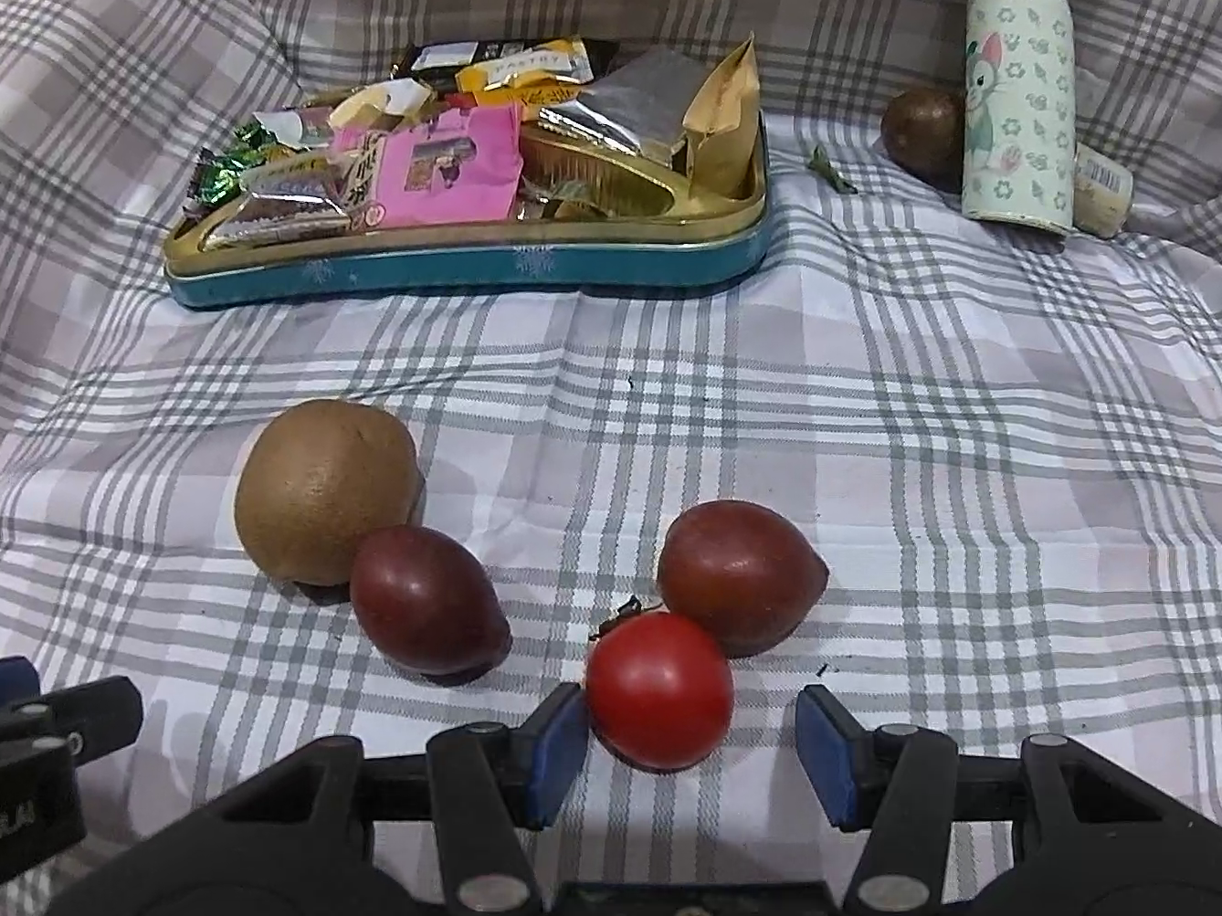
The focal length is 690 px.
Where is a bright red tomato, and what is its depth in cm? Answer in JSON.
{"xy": [659, 699], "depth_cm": 14.7}
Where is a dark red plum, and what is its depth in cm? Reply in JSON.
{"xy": [429, 599], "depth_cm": 15.2}
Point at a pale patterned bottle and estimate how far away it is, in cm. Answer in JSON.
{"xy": [1018, 107], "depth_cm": 27.6}
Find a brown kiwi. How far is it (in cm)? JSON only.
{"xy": [327, 504], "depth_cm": 15.9}
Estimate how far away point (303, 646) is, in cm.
17.2
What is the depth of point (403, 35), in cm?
32.7
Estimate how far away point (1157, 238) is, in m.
0.334
